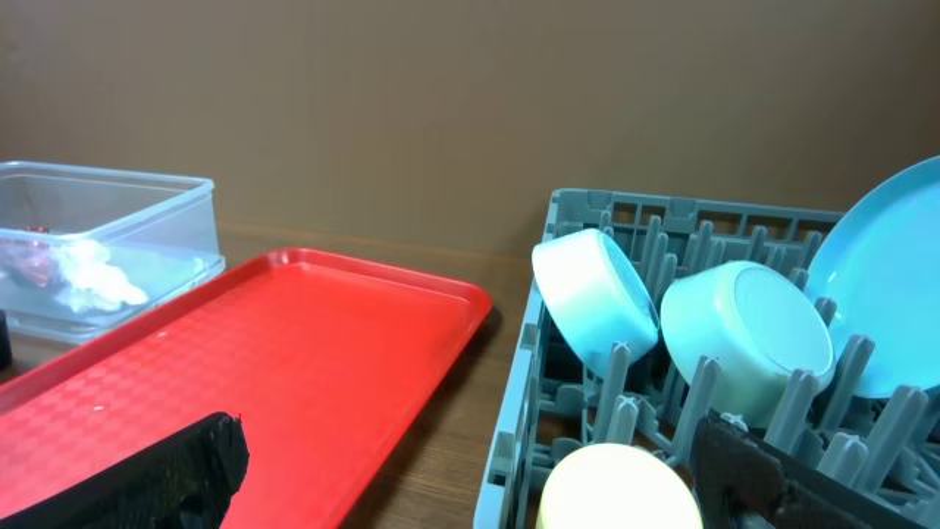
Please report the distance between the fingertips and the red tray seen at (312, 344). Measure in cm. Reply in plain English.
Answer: Distance from the fingertips to the red tray: 37.5 cm.
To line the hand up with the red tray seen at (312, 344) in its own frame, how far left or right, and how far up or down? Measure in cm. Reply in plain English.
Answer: It's 14.4 cm to the left and 17.9 cm down in the gripper's frame.
